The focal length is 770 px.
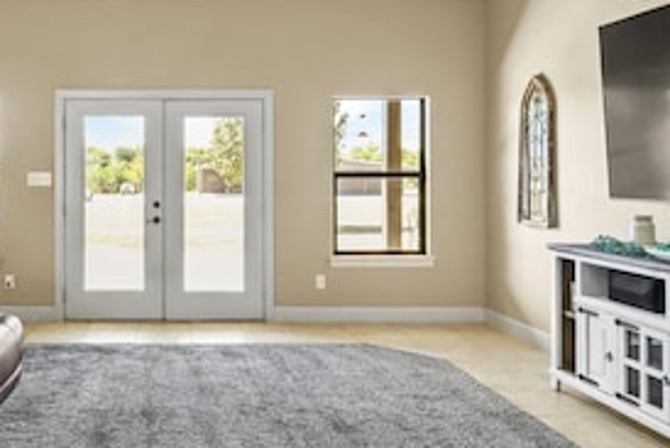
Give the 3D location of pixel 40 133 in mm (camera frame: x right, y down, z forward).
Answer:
(-2623, -802, 6464)

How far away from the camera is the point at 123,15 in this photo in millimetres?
6569

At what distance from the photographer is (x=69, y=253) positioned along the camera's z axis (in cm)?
661

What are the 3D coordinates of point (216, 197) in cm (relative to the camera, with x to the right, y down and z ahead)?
(-108, -24, 686)

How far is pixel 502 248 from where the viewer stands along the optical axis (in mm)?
7033

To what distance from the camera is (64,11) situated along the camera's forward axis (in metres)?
6.45

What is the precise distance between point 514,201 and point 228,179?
2397 millimetres

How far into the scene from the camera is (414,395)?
4.90 m

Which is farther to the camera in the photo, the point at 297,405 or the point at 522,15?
the point at 522,15

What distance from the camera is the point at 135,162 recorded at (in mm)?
6671

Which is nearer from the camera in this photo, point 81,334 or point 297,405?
point 297,405

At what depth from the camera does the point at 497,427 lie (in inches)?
174

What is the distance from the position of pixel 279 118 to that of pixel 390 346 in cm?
218

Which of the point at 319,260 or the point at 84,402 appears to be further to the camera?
the point at 319,260

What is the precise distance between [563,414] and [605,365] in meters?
0.36

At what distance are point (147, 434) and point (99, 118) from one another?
11.6ft

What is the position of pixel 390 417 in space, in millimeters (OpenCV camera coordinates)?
(266, 1049, 4454)

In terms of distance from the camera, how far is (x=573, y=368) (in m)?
5.16

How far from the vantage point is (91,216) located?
6.64 metres

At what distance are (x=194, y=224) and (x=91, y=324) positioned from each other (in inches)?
50.1

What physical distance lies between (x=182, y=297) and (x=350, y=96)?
2372 mm
